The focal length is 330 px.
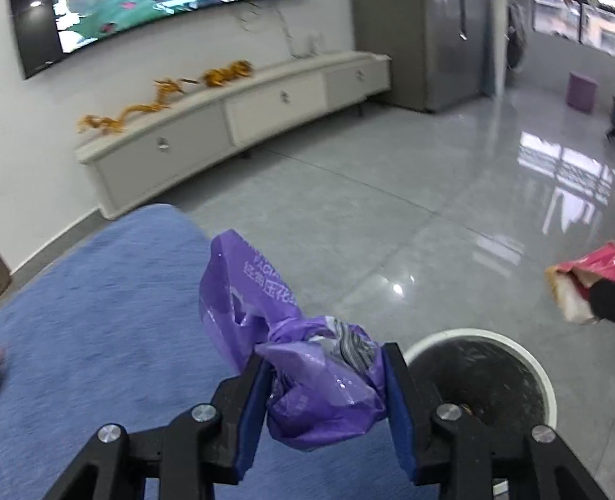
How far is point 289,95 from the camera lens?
1.492 m

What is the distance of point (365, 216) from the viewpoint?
1113mm

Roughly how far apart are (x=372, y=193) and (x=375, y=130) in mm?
690

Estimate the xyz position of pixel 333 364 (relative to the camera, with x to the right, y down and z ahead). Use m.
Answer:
(0.008, 0.035, 0.095)

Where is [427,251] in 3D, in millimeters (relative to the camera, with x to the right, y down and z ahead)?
(364, 2, 946)

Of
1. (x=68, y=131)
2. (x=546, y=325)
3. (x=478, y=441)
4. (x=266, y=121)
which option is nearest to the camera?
(x=478, y=441)

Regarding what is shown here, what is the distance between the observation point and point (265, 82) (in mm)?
1370

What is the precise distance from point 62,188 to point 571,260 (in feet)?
6.735

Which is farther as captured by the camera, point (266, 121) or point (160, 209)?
point (266, 121)

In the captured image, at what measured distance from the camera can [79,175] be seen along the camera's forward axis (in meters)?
1.202

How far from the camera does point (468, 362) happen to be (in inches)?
17.23

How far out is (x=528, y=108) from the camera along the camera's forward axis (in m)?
2.073

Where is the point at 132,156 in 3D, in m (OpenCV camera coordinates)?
(-0.688, -0.370, 1.106)

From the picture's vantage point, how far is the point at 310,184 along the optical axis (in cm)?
134.1

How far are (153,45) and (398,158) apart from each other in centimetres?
127.9

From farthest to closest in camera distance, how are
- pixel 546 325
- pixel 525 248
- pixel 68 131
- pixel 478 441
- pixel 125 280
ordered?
pixel 68 131, pixel 525 248, pixel 546 325, pixel 125 280, pixel 478 441

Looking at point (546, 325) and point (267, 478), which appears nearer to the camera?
point (267, 478)

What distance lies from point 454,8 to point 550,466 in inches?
94.47

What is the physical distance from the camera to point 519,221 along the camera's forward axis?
998 millimetres

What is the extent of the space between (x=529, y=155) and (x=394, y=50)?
1.066m

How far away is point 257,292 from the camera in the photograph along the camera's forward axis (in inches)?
4.39

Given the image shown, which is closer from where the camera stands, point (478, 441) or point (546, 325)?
point (478, 441)

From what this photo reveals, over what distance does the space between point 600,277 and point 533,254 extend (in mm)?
972
